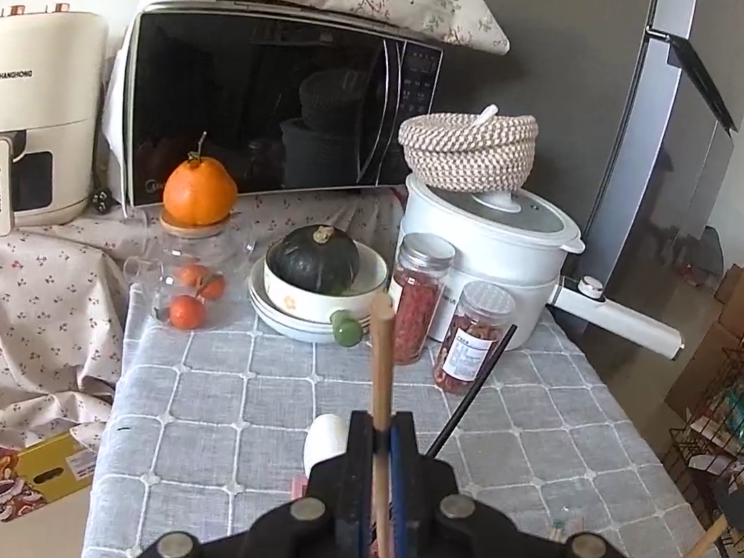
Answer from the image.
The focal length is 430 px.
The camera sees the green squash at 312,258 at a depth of 47 centimeters.
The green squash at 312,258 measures 10 centimeters across.
